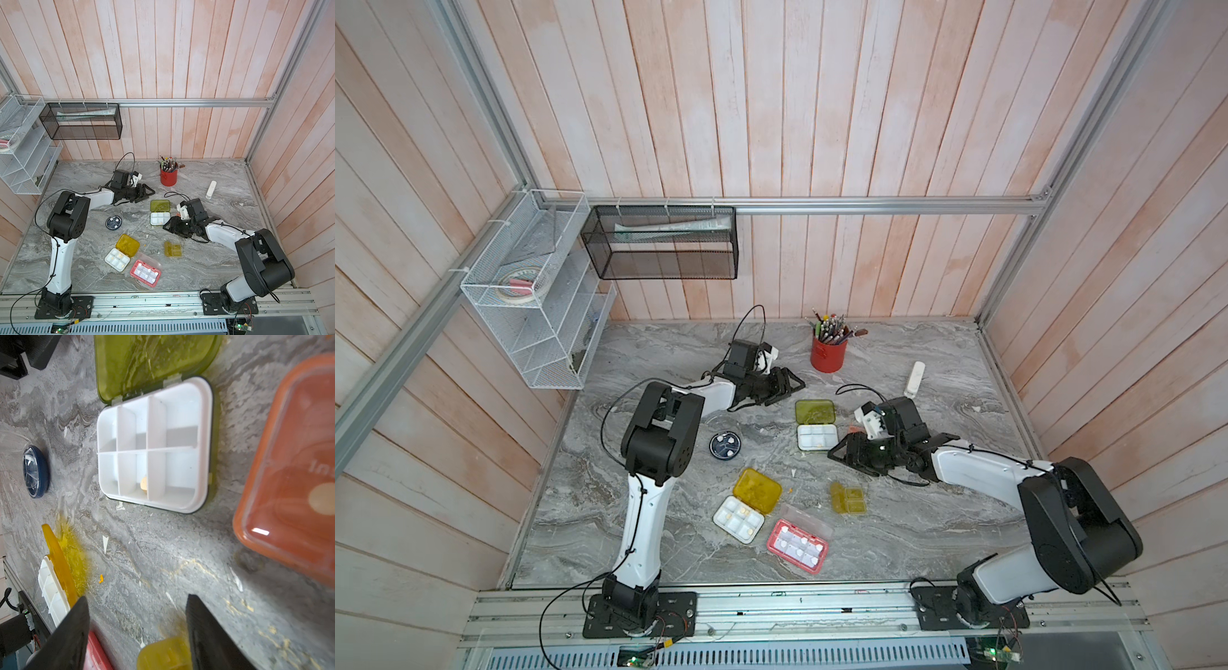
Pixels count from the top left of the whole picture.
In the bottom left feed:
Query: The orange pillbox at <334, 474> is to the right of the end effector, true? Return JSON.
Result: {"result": true}
